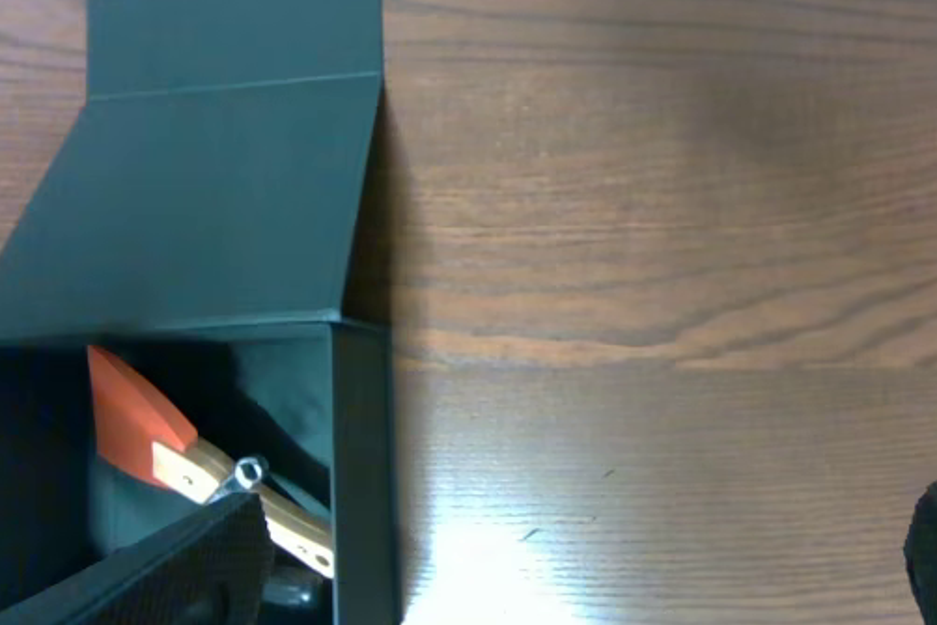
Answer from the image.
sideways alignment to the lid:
8 inches left
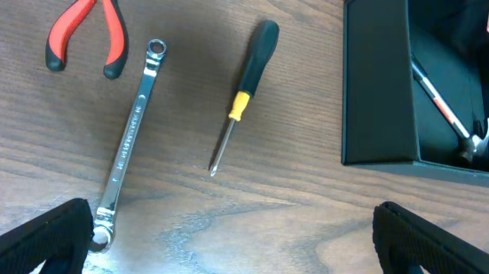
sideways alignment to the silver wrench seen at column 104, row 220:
4 inches left
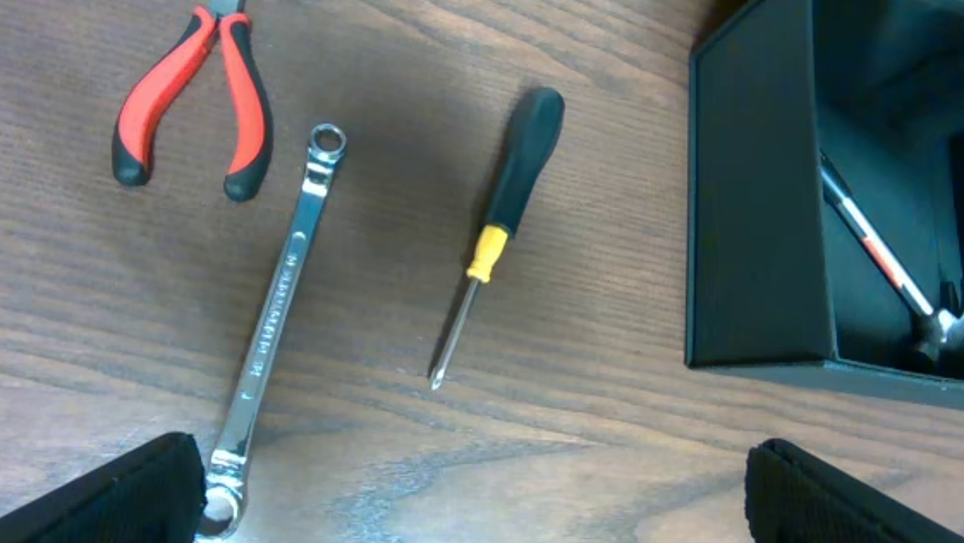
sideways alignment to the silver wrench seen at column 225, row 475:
4 inches left
